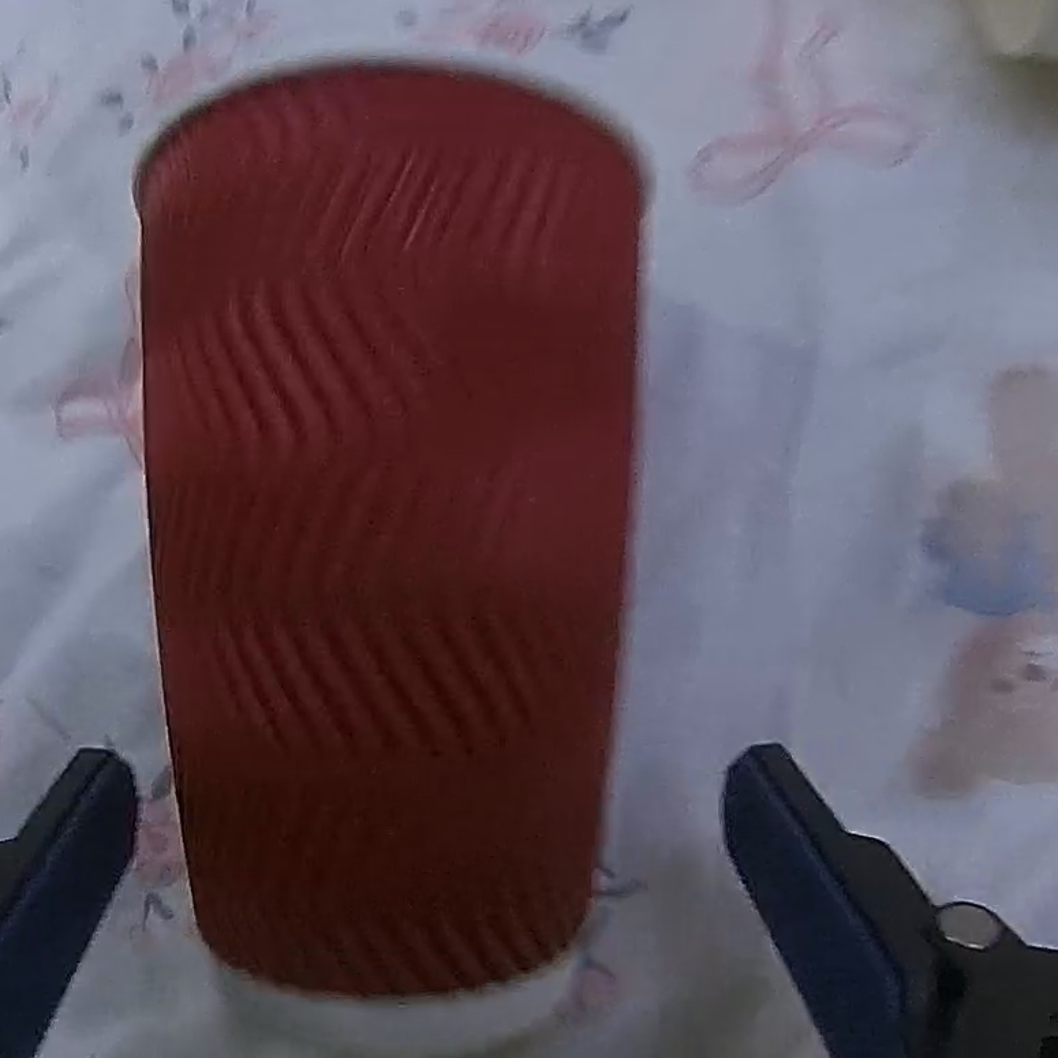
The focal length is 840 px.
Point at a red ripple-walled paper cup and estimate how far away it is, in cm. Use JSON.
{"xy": [392, 266], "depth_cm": 9.4}
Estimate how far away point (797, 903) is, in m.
0.085
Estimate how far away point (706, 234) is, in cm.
15.3
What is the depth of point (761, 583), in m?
0.140
